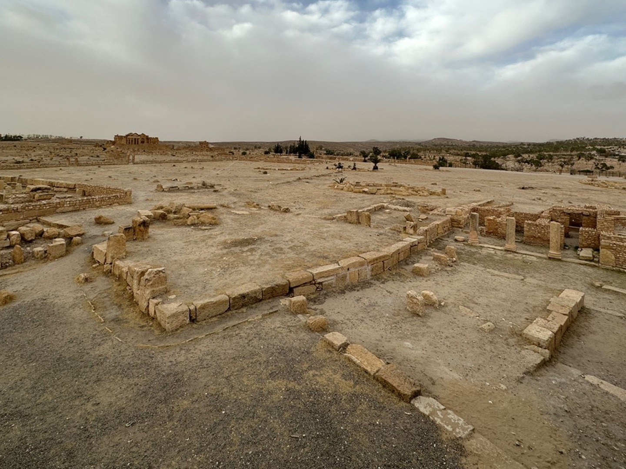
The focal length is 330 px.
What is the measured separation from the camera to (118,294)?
7203mm

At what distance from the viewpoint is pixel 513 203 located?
20.3 meters

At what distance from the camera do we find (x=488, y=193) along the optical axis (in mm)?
25219

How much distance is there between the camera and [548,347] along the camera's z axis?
566 centimetres

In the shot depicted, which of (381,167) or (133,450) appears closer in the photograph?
(133,450)

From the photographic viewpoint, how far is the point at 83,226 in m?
12.4

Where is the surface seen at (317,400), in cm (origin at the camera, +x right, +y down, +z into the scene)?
(6, 211, 418)

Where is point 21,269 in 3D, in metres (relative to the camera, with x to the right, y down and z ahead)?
(-7.44, 0.88, 8.44)

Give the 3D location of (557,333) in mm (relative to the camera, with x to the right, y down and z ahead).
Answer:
(4473, 1807, 6027)

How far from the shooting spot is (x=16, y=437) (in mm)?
3578

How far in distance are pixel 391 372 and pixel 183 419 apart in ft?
8.87

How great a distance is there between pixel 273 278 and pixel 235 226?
5766mm

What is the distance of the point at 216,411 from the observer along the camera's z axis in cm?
398

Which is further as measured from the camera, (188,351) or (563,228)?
(563,228)

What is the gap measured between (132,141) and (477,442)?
81.1m

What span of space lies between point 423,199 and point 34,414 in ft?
70.0

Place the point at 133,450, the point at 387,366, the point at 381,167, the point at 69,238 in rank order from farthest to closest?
the point at 381,167 > the point at 69,238 > the point at 387,366 > the point at 133,450

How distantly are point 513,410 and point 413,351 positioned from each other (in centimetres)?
159

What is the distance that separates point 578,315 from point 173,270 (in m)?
9.32

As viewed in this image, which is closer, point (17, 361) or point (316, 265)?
point (17, 361)

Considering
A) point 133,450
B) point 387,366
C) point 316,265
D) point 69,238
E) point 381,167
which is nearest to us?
point 133,450

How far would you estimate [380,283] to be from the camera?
8.40 metres

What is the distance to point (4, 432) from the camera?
364 cm
